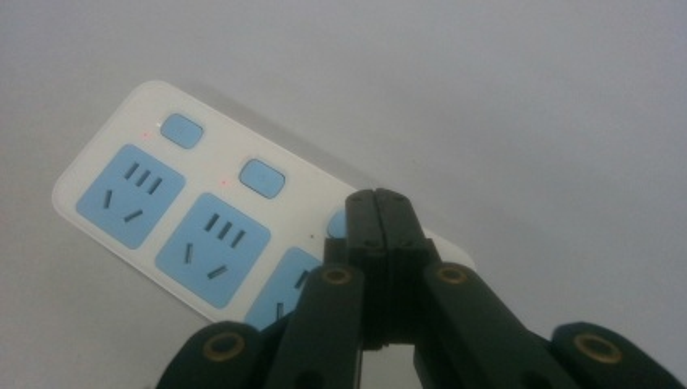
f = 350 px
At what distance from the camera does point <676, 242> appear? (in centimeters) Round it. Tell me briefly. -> About 16 cm from the camera.
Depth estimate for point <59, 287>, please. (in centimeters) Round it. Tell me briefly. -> About 16 cm from the camera.
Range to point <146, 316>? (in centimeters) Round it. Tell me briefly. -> It's roughly 16 cm from the lens.
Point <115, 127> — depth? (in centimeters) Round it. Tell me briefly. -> 15 cm.
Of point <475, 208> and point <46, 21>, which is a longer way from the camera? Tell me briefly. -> My answer is point <46, 21>.
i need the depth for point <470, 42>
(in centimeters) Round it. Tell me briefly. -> I'd say 19 cm.
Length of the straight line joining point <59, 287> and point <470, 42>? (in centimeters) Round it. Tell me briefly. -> About 24 cm apart.
